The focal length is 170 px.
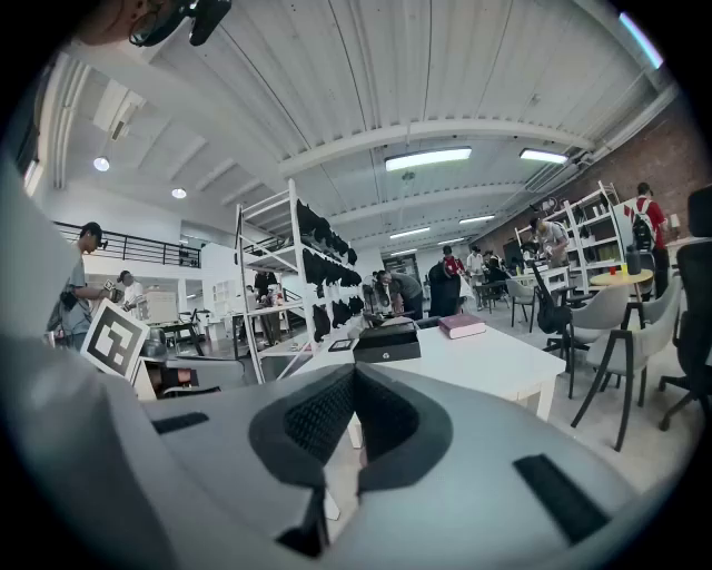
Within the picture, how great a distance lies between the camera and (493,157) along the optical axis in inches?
79.60

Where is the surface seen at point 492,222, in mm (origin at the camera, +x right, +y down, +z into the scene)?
(4061, -1810, 4045)

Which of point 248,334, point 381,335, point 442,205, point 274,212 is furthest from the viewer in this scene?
point 442,205

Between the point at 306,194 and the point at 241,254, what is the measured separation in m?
1.962

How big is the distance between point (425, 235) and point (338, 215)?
2.456 metres

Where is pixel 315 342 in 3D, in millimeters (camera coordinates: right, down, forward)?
(-274, 400, 1072)

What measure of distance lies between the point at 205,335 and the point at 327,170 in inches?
217.62

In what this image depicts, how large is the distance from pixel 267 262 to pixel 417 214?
154.38 inches

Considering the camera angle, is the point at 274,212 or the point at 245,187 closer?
the point at 274,212

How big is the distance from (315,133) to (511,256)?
5.550 m

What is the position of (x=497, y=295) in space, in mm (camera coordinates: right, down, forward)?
(3351, 306, 3277)

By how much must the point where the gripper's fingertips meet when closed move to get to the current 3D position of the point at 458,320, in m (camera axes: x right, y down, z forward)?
(0.473, 0.117, 0.577)

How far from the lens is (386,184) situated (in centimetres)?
279.1

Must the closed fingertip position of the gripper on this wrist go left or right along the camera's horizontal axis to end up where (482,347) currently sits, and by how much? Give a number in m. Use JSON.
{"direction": "right", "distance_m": 0.419}

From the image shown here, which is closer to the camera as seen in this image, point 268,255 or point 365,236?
point 268,255

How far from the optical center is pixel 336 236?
1982 mm

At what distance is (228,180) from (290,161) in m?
1.199

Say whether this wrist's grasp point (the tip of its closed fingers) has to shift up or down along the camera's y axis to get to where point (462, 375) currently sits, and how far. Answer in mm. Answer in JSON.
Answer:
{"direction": "down", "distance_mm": 182}

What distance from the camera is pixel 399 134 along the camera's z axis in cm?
151.6

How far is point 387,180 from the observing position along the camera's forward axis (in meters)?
2.697

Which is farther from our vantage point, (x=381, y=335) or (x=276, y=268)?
(x=276, y=268)

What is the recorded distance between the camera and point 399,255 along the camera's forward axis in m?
4.666

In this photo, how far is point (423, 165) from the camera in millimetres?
2324

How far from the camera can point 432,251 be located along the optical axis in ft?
14.767

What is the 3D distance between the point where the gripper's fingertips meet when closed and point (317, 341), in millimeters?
1075

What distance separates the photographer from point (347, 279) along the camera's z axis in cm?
217.2

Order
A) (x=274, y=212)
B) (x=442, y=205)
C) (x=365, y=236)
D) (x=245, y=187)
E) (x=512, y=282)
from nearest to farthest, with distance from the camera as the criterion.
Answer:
(x=274, y=212), (x=512, y=282), (x=245, y=187), (x=442, y=205), (x=365, y=236)
